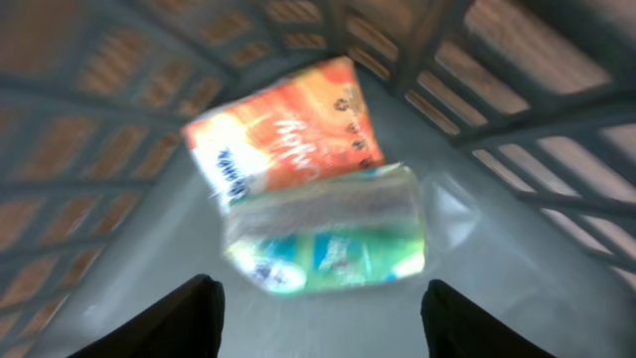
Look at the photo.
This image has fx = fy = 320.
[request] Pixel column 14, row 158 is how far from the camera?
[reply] Approx. 4 in.
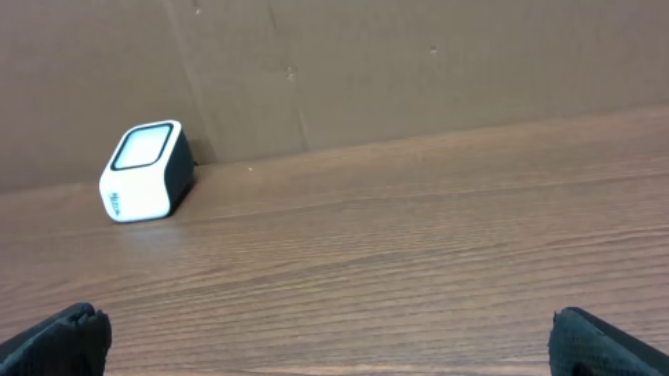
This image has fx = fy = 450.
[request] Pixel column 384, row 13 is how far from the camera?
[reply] Approx. 22 in.
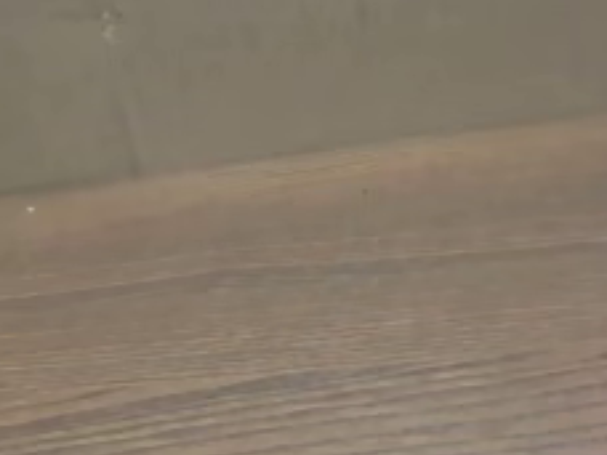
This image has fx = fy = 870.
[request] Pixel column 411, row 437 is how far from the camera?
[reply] Approx. 14 in.
